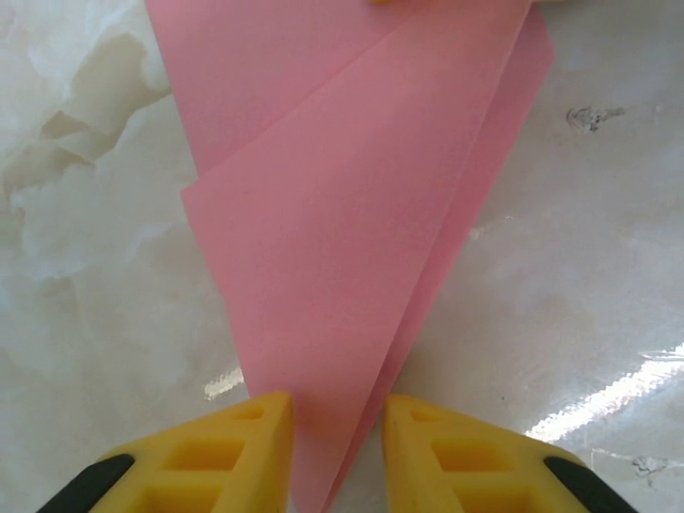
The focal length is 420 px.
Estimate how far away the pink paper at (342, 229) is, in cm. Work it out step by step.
Physical size ~ 6.3 cm
Edges: (202, 178), (426, 260)
Size in pixels = sqrt((426 - 202)**2 + (260 - 178)**2) = 239 px
Depth = focal length * physical size / size in pixels = 420 * 6.3 / 239 = 11.1 cm
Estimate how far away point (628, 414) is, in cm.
9.6
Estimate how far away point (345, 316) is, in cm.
10.6
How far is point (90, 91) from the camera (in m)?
0.12
